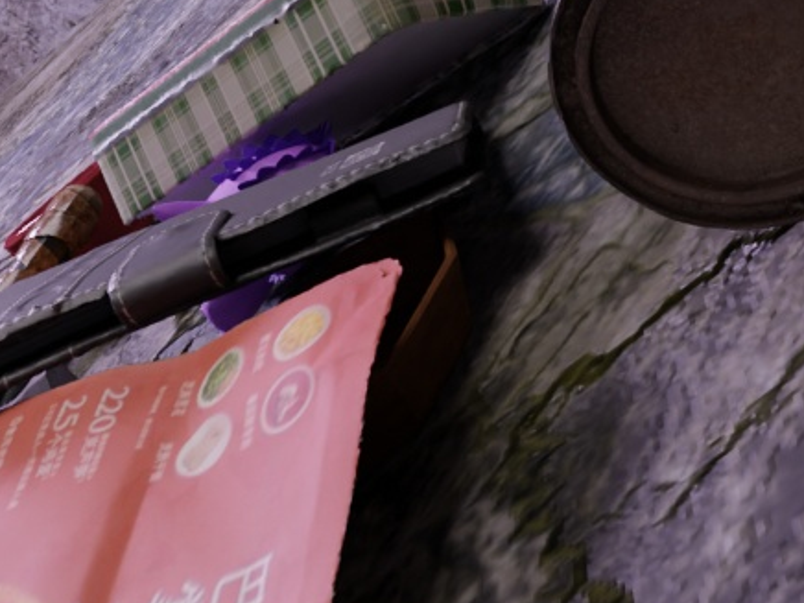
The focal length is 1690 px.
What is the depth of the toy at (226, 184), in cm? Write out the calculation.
Endpoints: (322, 130), (218, 331)
True span ≈ 9.6 cm
Span in the image = √((322 − 218)² + (331 − 130)²) = 226 px
Distance from the camera = focal length × true span / span in the image = 1690 × 9.6 / 226 = 71.8 cm
